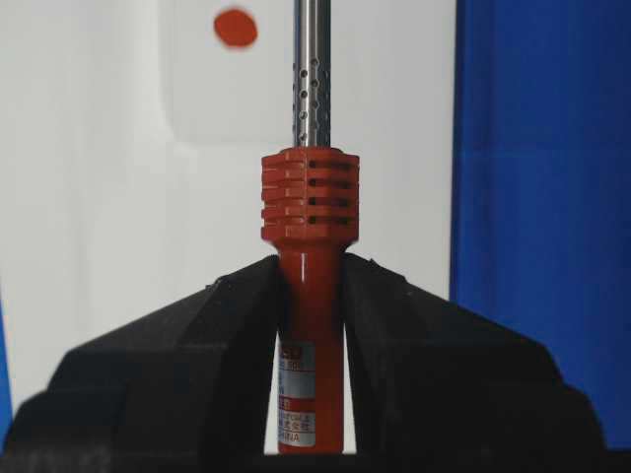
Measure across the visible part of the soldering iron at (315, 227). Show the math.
Physical size ≈ 2.3 cm
Edge pixels: (261, 227), (357, 227)
Apparent size = 357 - 261 = 96 px
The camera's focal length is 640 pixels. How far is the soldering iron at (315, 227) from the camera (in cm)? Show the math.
Depth = focal length · physical size / apparent size = 640 · 2.3 / 96 = 15.3 cm
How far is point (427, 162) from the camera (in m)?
0.322
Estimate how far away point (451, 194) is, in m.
0.329
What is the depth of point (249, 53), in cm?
29.5
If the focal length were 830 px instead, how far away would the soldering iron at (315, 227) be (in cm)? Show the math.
Depth = focal length · physical size / apparent size = 830 · 2.3 / 96 = 19.9 cm
